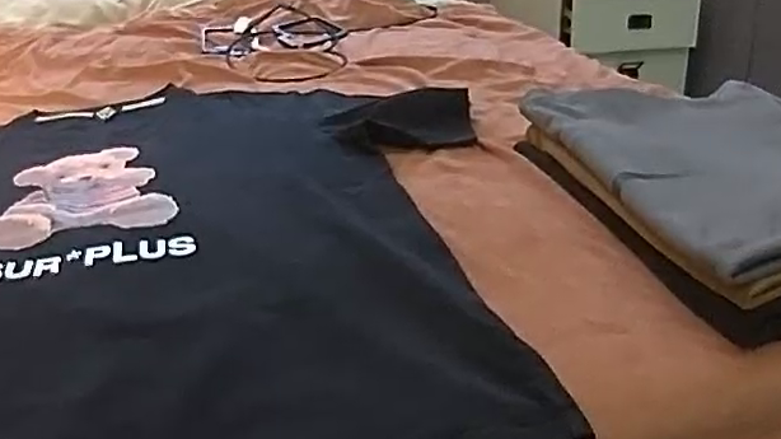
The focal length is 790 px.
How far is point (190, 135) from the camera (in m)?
0.844
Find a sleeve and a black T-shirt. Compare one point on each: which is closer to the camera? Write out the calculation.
Sleeve: at (434, 116), depth ≈ 80.9 cm
Black T-shirt: at (165, 311), depth ≈ 51.8 cm
Depths: 51.8 < 80.9
Closer to the camera: black T-shirt
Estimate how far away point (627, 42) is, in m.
1.717
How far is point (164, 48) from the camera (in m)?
1.169
